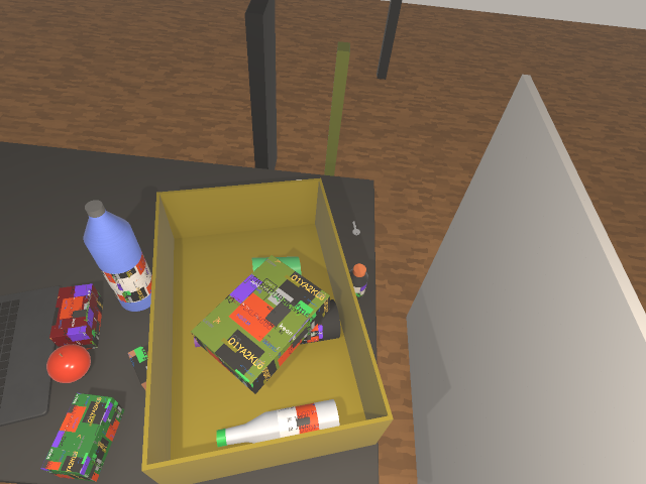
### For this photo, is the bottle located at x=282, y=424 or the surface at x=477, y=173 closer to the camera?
bottle located at x=282, y=424

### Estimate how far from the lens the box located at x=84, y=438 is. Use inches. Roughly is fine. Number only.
28

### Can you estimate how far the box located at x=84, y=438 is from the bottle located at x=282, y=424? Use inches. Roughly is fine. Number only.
14

